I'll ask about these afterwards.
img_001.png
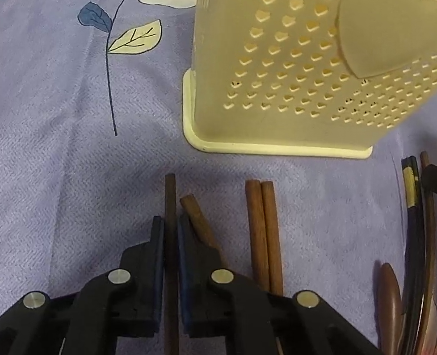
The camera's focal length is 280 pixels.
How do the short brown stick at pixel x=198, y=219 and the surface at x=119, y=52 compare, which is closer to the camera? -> short brown stick at pixel x=198, y=219
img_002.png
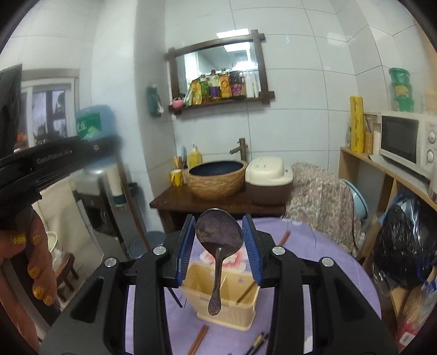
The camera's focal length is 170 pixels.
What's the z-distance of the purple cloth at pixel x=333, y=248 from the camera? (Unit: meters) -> 0.420
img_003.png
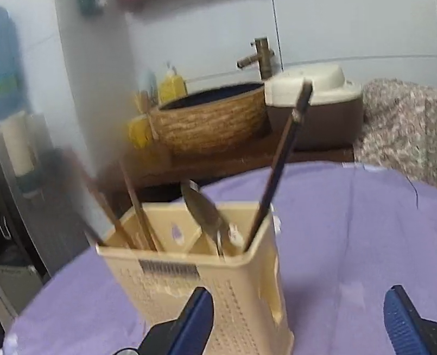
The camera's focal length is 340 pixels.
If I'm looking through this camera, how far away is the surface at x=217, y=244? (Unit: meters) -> 0.279
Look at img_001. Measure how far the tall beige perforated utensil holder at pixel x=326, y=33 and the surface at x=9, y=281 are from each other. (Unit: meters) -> 0.171
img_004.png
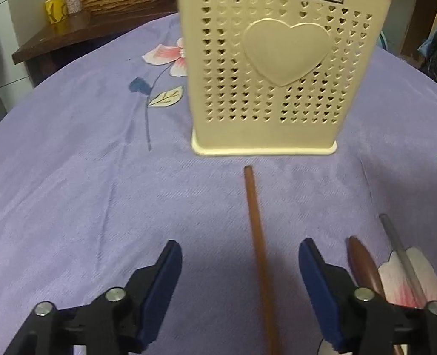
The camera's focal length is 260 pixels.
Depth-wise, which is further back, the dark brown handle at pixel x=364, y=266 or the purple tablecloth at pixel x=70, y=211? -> purple tablecloth
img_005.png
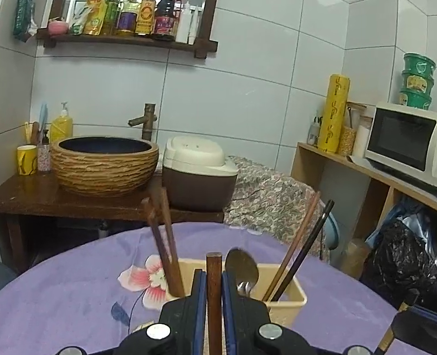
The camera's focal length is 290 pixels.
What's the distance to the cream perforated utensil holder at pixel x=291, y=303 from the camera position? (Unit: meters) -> 0.256
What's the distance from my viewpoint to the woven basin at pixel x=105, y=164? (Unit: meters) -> 0.780
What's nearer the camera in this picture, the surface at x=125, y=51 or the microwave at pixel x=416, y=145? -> microwave at pixel x=416, y=145
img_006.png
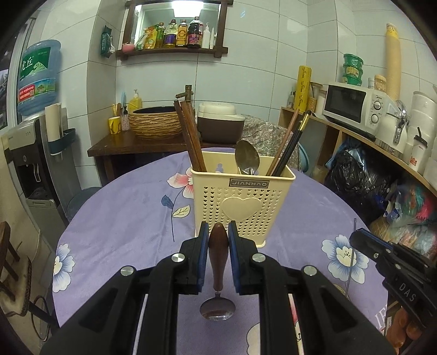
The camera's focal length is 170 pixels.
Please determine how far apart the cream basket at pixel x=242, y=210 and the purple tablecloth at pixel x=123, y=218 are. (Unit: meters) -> 0.254
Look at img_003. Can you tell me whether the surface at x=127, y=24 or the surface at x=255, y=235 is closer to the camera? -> surface at x=255, y=235
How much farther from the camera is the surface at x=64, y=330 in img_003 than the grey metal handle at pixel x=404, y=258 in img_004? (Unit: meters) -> 0.247
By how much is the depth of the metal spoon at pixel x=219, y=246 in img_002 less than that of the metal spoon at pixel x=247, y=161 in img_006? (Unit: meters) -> 0.147
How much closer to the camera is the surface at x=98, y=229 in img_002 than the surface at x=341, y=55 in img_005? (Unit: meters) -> 0.401
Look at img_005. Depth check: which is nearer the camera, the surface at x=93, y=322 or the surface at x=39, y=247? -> surface at x=93, y=322
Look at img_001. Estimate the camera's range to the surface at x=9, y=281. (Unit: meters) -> 0.097
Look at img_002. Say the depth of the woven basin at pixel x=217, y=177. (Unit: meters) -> 0.851
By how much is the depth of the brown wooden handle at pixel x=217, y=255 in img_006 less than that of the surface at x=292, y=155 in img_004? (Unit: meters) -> 0.108
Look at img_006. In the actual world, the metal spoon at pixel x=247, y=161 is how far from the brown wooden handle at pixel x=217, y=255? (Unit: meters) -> 0.176
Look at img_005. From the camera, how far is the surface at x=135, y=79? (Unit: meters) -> 1.134
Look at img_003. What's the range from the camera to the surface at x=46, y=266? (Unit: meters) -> 0.987
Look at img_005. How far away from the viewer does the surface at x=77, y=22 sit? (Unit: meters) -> 0.908
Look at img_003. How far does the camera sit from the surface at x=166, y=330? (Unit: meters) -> 0.087
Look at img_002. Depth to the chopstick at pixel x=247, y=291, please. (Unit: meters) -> 0.264
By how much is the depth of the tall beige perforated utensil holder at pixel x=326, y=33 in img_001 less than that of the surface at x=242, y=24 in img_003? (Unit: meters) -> 1.057
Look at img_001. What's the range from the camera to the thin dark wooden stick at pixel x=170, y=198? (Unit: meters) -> 0.131
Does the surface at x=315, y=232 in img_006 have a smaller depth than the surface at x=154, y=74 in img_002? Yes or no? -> yes
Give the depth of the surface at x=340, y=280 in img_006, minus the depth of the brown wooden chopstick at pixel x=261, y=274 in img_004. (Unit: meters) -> 0.058
